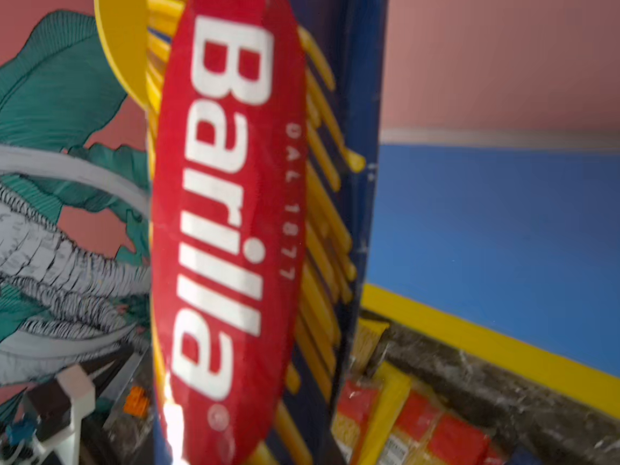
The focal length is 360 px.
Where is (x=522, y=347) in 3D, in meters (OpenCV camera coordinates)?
(0.246, 0.127, 0.504)

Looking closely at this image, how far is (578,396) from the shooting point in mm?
463

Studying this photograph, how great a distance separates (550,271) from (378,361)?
0.253m

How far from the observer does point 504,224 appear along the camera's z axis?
44.0 centimetres

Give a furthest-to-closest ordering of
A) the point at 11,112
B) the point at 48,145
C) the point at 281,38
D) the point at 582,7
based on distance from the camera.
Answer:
the point at 48,145 → the point at 11,112 → the point at 582,7 → the point at 281,38

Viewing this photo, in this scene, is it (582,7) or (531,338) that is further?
(531,338)

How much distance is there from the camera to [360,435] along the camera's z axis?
1.589ft

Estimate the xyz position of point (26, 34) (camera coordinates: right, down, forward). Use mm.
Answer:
(-477, -314, 515)

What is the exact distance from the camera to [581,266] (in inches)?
15.51

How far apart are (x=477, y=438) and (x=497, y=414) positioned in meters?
0.062

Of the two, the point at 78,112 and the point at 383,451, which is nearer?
the point at 383,451

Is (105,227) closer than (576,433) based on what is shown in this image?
No

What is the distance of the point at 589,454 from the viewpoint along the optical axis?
0.447m

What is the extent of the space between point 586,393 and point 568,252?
0.529 ft

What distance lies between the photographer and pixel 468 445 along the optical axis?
44.0 centimetres

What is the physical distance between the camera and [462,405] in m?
0.505

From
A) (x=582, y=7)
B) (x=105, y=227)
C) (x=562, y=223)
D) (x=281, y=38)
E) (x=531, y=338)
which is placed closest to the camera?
(x=281, y=38)

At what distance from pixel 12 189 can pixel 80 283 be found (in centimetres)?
22.3

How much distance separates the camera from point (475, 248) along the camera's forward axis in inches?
17.38

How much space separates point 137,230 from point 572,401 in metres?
0.749

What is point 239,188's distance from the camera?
2.04 inches

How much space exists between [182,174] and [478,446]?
484 mm

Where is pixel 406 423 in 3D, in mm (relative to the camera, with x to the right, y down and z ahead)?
(106, 209, 469)
